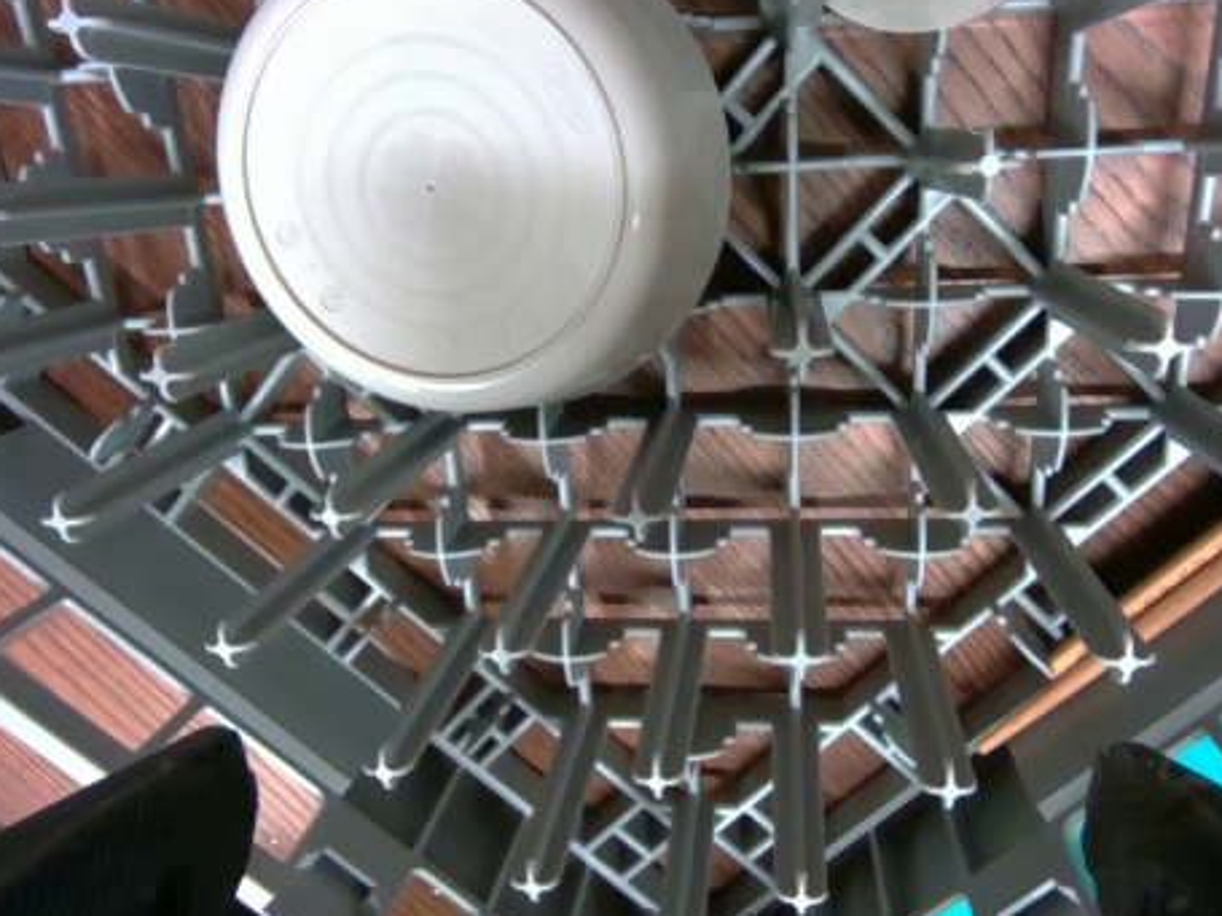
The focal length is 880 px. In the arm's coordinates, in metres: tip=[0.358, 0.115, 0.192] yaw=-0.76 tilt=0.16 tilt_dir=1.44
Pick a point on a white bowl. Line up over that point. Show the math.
White bowl: at (476, 149)
Going straight down, the gripper lands at: (729, 383)
Gap right in the image ≈ -0.049 m
Gap up in the image ≈ 0.066 m
Image right, in the arm's axes = (cos(yaw), sin(yaw)) = (cos(-0.76), sin(-0.76)) = (0.725, -0.689)
Image up, in the arm's axes = (-sin(yaw), cos(yaw)) = (0.689, 0.725)
Move = gap right × image right + gap up × image up = -0.049 × (0.725, -0.689) + 0.066 × (0.689, 0.725) = (0.010, 0.082) m
New position = tip + move = (0.358, 0.115) + (0.010, 0.082) = (0.368, 0.197) m
Length of the move = √(0.010² + 0.082²) = 0.083 m
Lined up before moving (within 0.02 m)? 0.083 ≥ 0.02, so no
